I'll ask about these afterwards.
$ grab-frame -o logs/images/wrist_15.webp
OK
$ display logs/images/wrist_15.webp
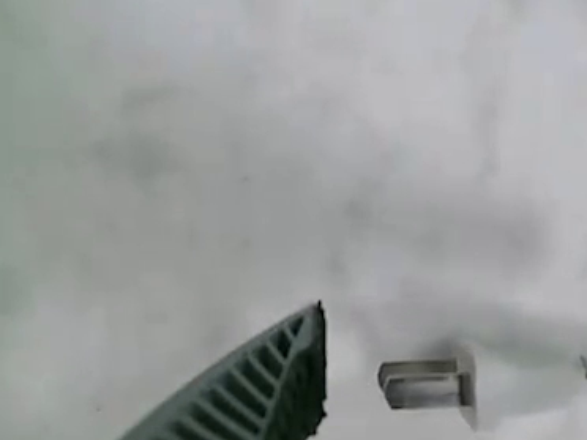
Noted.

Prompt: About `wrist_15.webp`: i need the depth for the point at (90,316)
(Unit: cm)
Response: 15.4 cm

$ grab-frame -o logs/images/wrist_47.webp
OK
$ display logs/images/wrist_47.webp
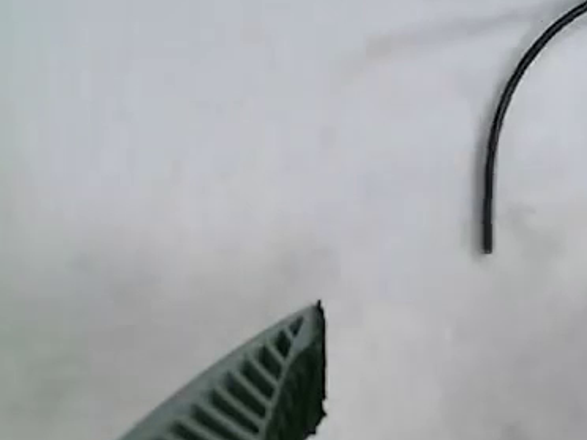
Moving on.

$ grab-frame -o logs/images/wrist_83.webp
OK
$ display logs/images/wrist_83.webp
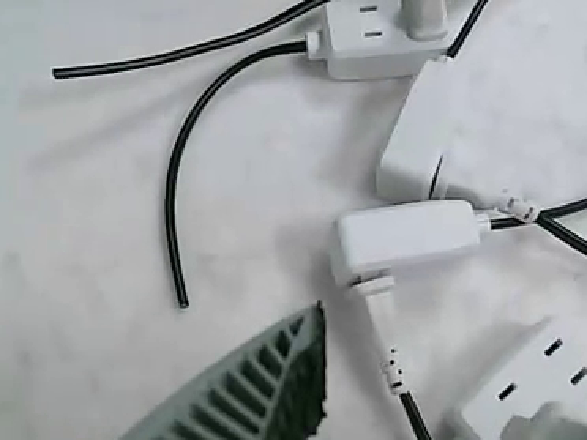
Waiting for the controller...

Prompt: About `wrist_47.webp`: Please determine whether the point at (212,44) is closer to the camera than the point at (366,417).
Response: no

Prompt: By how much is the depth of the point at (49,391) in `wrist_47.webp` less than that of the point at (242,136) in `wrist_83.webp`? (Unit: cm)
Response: 6.3 cm

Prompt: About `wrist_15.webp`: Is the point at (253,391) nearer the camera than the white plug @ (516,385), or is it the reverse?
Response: the point at (253,391)

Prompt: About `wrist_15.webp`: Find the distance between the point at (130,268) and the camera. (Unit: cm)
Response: 15.1 cm

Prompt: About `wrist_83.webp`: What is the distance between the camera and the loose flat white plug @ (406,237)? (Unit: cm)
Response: 23.3 cm

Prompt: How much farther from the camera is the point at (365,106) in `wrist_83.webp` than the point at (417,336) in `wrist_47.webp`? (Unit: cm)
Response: 7.1 cm

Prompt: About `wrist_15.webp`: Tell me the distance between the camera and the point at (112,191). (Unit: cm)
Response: 15.0 cm

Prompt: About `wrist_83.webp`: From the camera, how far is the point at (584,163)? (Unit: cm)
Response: 26.8 cm

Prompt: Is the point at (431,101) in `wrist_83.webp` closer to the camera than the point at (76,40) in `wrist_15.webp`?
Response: no

